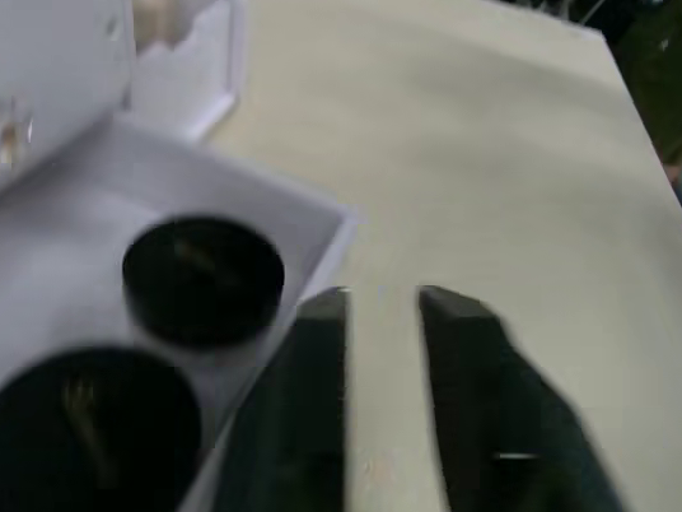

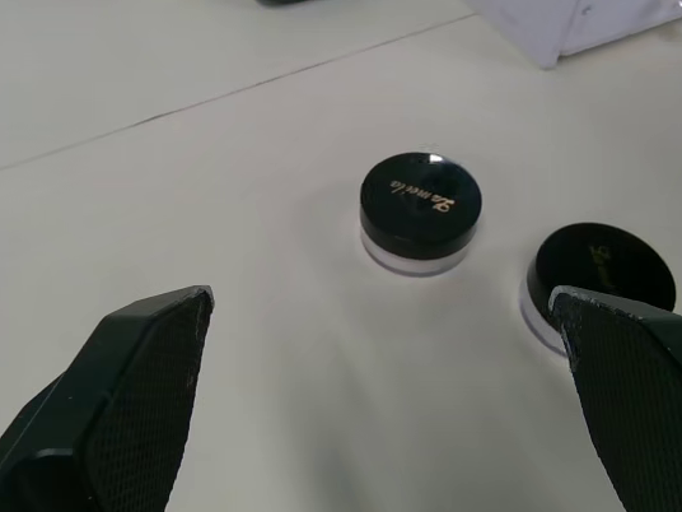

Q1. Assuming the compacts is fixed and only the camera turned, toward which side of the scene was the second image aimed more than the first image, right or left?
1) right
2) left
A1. 2

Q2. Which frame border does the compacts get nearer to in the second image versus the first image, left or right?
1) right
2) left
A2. 1

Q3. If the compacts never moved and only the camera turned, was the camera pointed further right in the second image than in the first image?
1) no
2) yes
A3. 1

